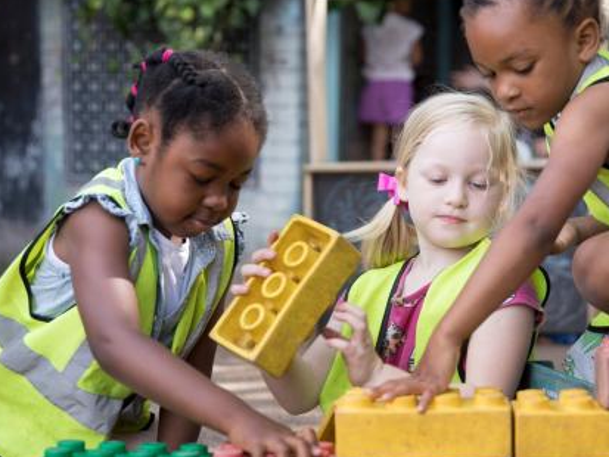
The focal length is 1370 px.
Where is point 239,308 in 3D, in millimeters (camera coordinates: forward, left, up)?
(2643, 124, -154)

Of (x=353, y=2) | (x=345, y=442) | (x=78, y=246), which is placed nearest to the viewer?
(x=345, y=442)

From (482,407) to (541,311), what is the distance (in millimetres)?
901

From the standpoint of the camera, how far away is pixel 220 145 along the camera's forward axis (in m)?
2.85

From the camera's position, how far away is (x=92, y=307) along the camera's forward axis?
106 inches

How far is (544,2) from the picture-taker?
2.94 meters

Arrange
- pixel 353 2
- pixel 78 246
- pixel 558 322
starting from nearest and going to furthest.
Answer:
pixel 78 246 < pixel 558 322 < pixel 353 2

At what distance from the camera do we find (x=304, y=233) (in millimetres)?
2721

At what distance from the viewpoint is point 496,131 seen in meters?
3.17

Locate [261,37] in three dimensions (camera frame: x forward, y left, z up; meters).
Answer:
(10.05, 0.31, 1.39)

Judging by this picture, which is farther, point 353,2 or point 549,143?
point 353,2

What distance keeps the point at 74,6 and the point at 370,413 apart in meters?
8.87

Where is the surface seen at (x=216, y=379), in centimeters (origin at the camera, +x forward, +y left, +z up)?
(568, 36, -62)

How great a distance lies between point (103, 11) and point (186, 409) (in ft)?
27.6

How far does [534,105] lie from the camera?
300 centimetres

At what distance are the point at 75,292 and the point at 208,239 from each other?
555mm

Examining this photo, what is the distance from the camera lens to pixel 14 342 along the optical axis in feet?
10.00

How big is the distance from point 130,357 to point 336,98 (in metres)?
7.50

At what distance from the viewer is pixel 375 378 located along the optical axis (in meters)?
2.97

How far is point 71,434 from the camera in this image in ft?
9.93

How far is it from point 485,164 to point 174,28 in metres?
7.08

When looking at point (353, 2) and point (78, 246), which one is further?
point (353, 2)

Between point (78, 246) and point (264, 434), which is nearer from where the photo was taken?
point (264, 434)
